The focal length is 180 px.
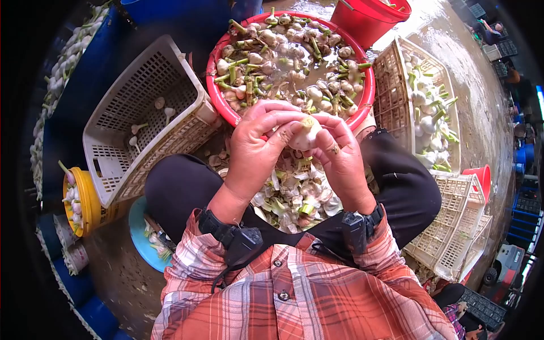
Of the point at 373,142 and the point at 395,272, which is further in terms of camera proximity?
the point at 373,142

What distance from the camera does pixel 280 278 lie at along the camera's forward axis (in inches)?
8.31

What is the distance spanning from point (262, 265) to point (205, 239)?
115mm

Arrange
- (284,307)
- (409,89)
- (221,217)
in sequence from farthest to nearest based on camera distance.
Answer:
(409,89)
(221,217)
(284,307)

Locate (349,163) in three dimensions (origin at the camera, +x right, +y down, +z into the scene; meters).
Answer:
(0.090, -0.013, 0.239)

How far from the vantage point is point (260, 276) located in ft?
0.787

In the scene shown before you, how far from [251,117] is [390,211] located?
1.102 ft

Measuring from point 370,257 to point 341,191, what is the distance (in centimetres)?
14.0

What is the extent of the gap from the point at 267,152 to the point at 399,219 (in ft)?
0.995

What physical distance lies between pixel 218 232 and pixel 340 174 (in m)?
0.189

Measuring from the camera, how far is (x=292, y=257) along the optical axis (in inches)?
10.92

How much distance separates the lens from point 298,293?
18.4 cm

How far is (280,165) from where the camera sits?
612mm

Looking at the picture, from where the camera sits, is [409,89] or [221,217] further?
[409,89]

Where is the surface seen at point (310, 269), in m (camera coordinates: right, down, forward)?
(0.036, 0.147, 0.233)

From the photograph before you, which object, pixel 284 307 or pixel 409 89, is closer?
pixel 284 307

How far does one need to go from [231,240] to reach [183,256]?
95 millimetres

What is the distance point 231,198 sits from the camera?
21.6 centimetres

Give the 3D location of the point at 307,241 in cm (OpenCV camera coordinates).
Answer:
(4.9, 16.3, 38.6)

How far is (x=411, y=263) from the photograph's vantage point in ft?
2.590

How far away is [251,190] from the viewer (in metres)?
0.218

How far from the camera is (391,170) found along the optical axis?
378mm

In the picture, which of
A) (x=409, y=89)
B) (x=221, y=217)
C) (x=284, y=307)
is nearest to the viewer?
(x=284, y=307)
